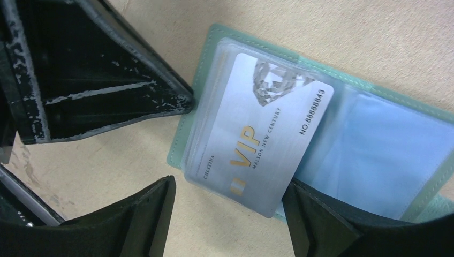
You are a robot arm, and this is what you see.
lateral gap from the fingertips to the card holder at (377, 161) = 4 inches right
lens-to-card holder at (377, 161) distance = 5 inches
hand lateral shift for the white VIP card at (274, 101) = 1 inch right
